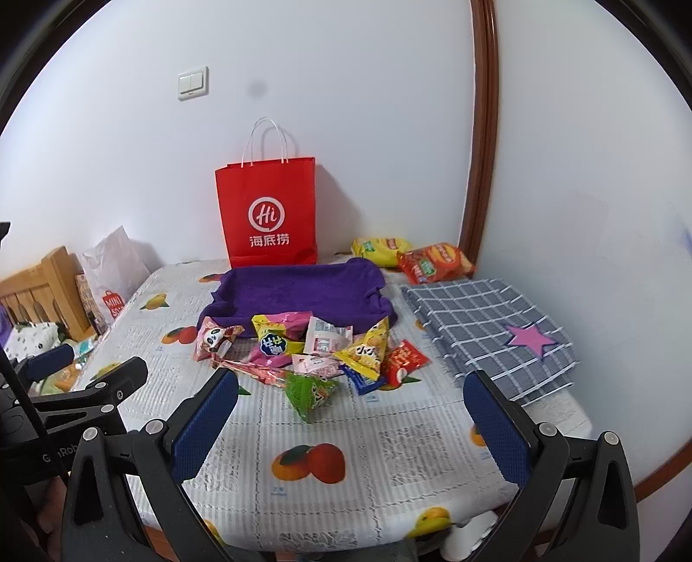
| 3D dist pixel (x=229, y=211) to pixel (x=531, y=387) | 26.8 inches |
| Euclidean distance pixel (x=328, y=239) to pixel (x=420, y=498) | 26.3 inches |
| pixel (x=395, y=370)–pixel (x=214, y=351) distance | 10.5 inches |
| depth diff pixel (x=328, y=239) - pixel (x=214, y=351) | 15.7 inches |
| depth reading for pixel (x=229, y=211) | 21.6 inches |
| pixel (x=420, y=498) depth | 8.6 inches |
